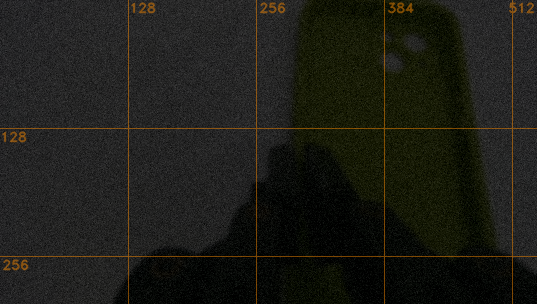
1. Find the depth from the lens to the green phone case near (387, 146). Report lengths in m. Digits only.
0.109
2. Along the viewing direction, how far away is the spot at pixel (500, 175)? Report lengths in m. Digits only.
0.116
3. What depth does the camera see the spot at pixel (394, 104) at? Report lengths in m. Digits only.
0.116
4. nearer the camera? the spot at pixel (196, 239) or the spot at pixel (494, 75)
spot at pixel (196, 239)
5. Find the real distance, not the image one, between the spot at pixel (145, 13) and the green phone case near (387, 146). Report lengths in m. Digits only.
0.136
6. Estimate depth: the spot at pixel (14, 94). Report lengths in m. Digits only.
0.125
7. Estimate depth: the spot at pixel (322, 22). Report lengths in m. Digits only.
0.134
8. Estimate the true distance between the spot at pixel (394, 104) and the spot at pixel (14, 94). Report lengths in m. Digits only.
0.171
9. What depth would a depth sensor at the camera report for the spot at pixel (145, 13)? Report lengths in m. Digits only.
0.142
